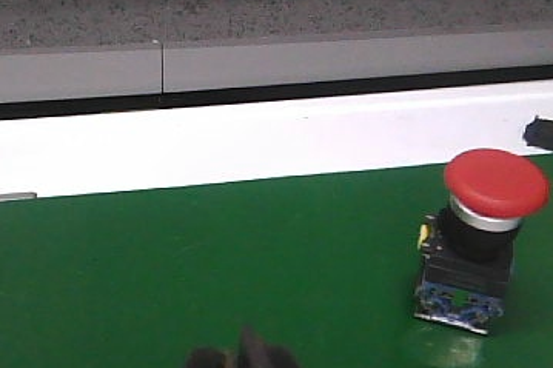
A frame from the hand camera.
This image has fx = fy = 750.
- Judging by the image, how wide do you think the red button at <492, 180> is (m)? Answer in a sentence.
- I'd put it at 0.039m.
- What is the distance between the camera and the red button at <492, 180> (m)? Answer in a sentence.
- It's 0.300m away.
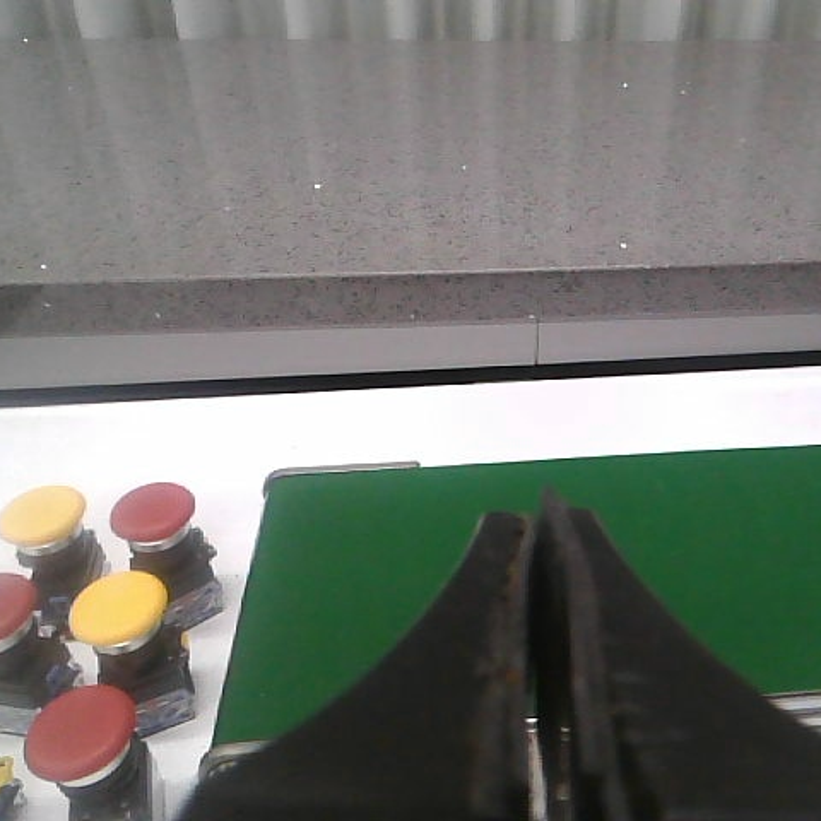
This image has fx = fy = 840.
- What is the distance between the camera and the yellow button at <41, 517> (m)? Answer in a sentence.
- It's 0.405m away.
